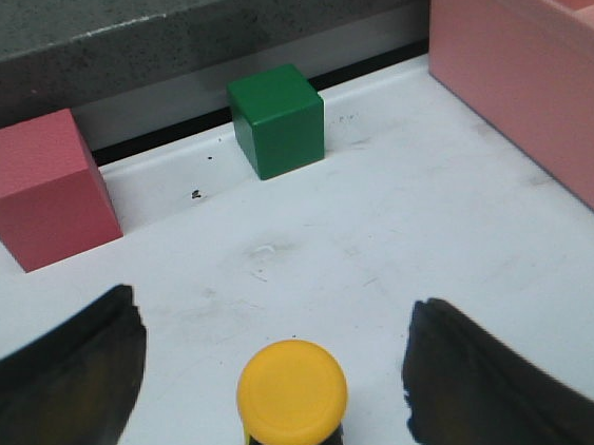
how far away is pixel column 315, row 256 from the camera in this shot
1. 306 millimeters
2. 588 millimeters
1
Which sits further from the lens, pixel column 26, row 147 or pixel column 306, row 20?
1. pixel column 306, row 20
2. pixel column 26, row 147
1
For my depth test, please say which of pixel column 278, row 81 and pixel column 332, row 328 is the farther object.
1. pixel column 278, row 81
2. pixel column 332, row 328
1
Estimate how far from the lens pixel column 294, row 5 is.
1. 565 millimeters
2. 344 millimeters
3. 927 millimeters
2
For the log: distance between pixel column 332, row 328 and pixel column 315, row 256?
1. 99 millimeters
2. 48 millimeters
2
